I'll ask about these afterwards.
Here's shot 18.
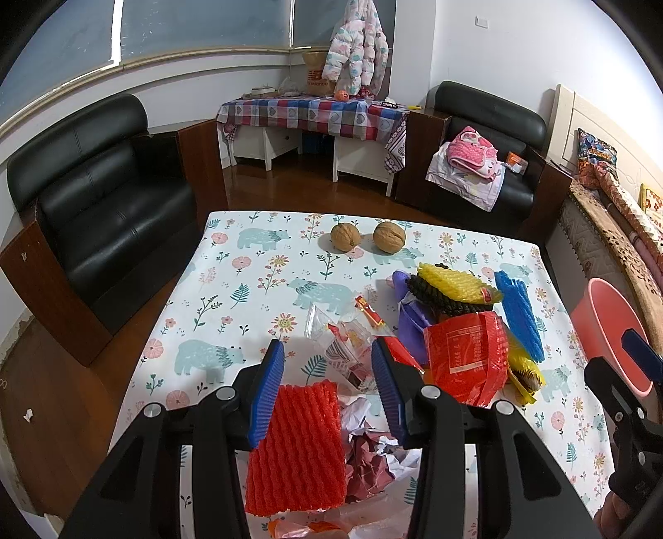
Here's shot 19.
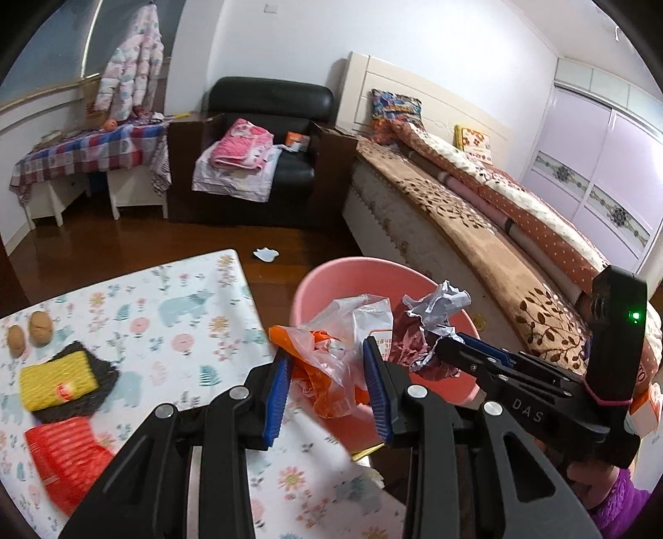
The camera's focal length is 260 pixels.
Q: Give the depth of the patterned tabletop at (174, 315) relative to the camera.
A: About 0.238 m
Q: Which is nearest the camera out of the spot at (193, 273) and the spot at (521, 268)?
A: The spot at (193, 273)
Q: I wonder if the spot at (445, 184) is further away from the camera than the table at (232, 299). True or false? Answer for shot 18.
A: True
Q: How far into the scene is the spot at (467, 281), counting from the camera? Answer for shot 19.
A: About 0.550 m
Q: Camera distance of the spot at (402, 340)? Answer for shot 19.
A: About 0.177 m
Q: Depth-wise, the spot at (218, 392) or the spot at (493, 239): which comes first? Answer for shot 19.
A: The spot at (218, 392)
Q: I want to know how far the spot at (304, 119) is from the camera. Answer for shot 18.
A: About 1.283 m
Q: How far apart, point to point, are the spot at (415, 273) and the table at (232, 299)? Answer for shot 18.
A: About 0.202 m
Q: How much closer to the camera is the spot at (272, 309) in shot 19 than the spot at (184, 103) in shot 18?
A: 0.224 m
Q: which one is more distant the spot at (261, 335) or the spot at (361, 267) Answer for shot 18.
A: The spot at (361, 267)
